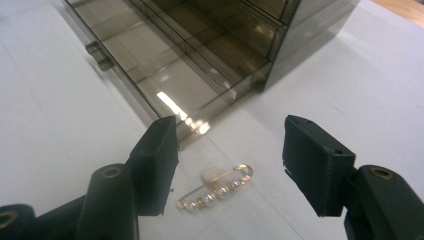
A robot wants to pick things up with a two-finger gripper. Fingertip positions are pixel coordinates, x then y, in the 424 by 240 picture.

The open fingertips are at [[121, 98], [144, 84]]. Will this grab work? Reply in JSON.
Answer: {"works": true}

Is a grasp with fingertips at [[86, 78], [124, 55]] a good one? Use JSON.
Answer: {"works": true}

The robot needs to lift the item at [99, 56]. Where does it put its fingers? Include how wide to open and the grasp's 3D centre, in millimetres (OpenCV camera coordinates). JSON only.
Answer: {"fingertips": [[99, 88], [133, 69]], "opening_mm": 34, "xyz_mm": [-84, -37, 193]}

